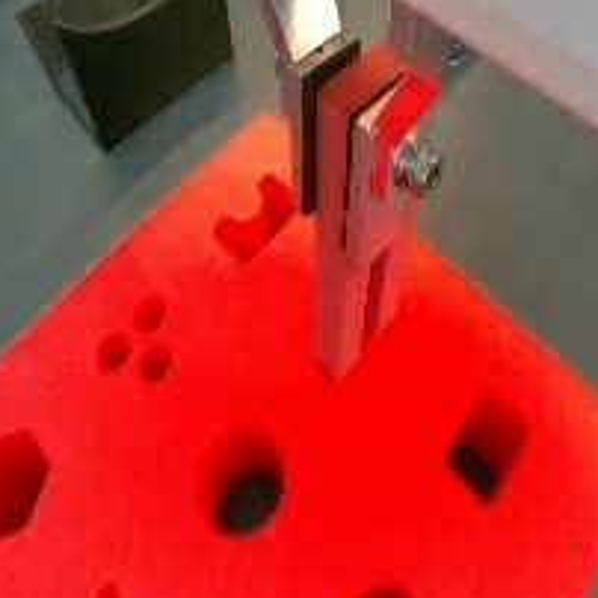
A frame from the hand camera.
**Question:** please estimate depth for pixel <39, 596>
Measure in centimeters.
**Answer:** 17.0 cm

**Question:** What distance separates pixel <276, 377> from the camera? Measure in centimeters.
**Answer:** 20.3 cm

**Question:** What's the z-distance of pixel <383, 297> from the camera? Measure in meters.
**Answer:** 0.185 m

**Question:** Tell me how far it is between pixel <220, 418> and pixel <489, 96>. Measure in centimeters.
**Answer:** 28.1 cm

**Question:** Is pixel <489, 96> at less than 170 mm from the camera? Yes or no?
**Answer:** No

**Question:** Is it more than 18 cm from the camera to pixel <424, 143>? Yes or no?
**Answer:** No

